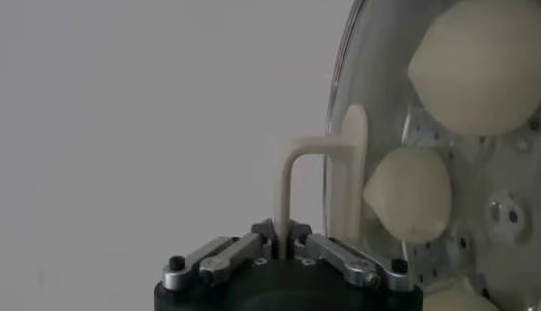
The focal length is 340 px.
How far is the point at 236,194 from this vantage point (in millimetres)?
517

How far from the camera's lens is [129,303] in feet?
1.84

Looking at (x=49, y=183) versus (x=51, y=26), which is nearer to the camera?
(x=51, y=26)

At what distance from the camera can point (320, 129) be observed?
50.0cm

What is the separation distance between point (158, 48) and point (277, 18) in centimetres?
16.6

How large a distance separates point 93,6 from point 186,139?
213mm

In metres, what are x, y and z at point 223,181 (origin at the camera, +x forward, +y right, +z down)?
(0.506, -0.071, 0.038)

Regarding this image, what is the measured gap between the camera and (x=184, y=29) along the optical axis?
0.45 m

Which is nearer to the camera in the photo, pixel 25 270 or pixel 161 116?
pixel 161 116

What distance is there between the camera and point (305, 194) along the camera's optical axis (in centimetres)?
52.7

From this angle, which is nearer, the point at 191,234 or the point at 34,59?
the point at 34,59

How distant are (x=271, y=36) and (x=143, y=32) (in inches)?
6.82

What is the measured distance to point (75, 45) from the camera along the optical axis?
440mm

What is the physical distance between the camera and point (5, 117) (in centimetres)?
45.6

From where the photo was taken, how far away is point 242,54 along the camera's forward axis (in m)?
0.45

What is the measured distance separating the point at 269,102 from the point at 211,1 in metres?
0.15

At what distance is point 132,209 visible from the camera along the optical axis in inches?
19.92

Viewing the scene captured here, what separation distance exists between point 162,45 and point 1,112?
24.5 cm

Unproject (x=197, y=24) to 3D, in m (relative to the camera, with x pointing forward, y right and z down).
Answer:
(0.444, -0.098, -0.175)

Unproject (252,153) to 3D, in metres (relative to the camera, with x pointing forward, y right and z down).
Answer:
(0.501, -0.028, -0.003)

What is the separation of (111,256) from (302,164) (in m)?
0.34
